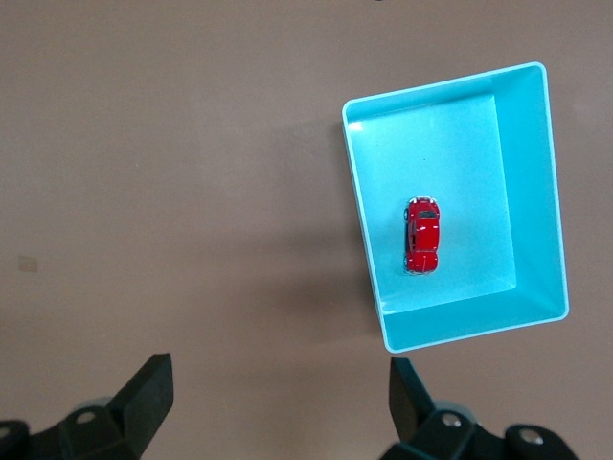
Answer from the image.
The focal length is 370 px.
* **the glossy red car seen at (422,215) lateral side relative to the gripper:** right
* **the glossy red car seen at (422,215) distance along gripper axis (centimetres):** 35.9
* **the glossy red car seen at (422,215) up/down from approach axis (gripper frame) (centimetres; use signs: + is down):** -4.1
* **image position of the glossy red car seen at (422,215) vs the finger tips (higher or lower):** higher
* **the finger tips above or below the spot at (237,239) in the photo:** below
